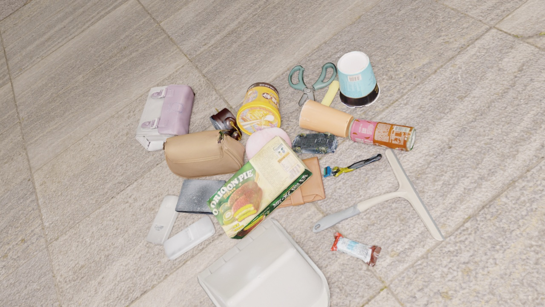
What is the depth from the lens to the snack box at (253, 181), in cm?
91.2
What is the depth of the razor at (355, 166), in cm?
92.7
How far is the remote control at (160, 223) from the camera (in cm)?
102.7
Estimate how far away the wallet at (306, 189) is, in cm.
93.3
